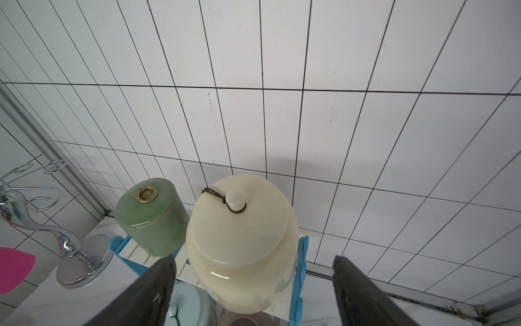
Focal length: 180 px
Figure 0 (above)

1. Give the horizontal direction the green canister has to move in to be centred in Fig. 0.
right
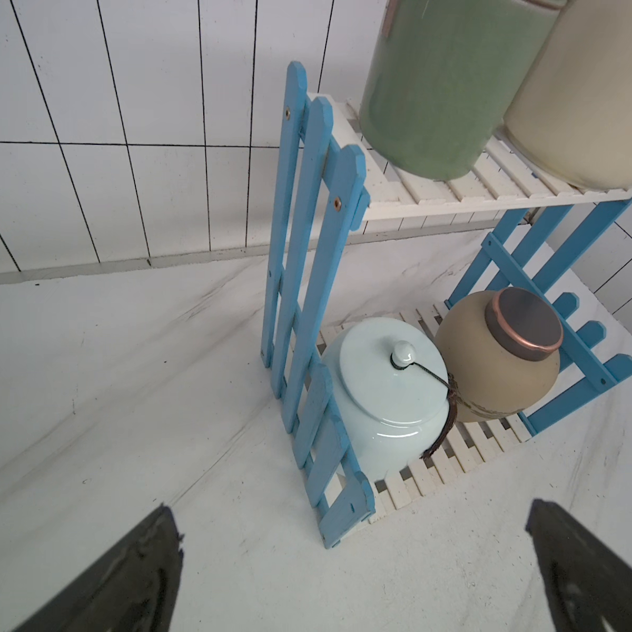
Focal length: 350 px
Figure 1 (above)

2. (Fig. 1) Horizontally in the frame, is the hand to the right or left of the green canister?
left
